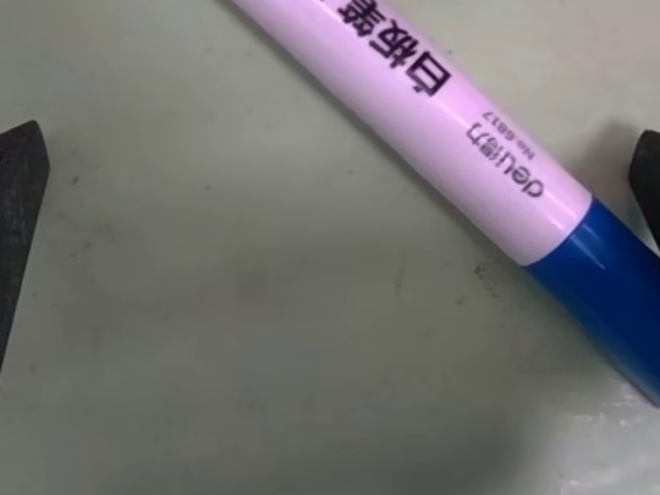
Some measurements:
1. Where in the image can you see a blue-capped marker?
[324, 28]
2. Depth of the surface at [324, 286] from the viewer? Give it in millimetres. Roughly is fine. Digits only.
132
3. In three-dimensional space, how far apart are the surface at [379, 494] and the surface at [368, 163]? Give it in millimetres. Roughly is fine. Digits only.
55
